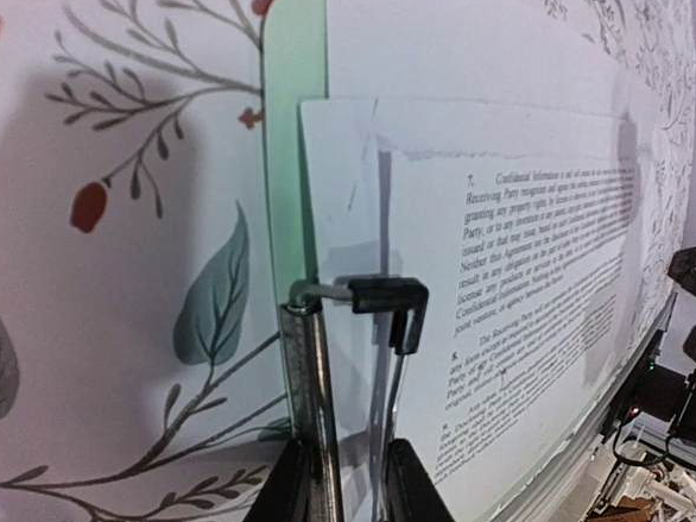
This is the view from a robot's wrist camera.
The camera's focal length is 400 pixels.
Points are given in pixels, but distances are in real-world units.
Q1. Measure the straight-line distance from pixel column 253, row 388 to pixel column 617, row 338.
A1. 295 millimeters

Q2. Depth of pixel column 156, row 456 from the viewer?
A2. 74 millimeters

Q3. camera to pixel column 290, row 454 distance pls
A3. 83 millimeters

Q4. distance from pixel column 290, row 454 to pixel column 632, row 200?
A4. 247 millimeters

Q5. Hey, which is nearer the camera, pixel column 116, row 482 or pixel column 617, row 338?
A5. pixel column 116, row 482

